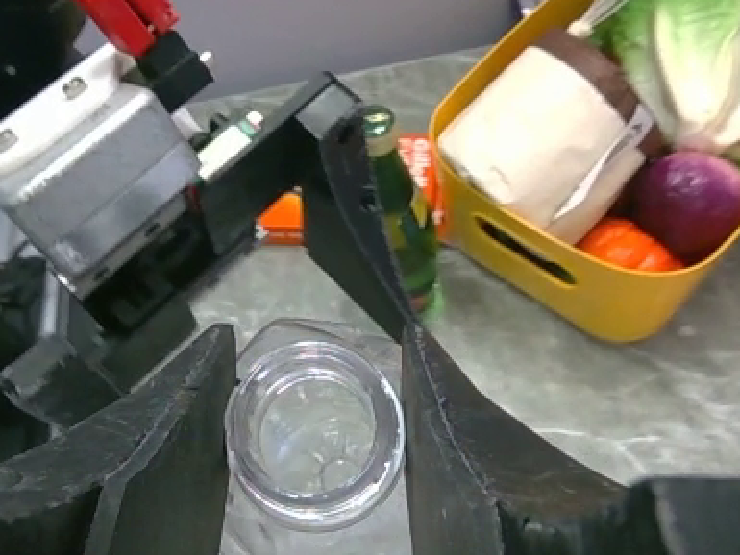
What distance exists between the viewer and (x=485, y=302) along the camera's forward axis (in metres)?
0.574

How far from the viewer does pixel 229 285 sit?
602 millimetres

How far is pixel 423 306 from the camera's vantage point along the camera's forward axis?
0.561 m

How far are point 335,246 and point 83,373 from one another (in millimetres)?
105

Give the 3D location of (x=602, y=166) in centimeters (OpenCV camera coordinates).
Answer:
(14.3, -6.9, 46.9)

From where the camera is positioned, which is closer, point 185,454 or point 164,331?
point 185,454

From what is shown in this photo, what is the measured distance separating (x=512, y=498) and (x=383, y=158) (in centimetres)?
38.2

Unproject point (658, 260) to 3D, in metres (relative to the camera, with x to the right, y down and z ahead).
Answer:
(0.185, -0.011, 0.491)

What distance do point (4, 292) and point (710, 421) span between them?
19.15 inches

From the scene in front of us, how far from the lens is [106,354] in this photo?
0.224 meters

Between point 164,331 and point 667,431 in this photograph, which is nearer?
point 164,331

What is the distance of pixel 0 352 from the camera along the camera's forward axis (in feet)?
1.710

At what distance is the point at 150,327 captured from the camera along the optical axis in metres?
0.243

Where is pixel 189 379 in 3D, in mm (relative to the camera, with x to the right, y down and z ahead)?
(-27, 15, 111)

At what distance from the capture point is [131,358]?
0.238 metres

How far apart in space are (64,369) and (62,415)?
0.057 ft

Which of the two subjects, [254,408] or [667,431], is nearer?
[254,408]

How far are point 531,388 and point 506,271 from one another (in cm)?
8.5

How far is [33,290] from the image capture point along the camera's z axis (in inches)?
22.16

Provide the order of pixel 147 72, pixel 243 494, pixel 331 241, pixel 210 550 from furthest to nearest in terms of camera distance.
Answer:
pixel 331 241, pixel 147 72, pixel 243 494, pixel 210 550

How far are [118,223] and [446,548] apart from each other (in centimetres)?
11.9

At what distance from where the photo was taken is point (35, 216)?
158mm

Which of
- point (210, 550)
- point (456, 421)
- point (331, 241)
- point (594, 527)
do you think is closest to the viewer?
point (594, 527)
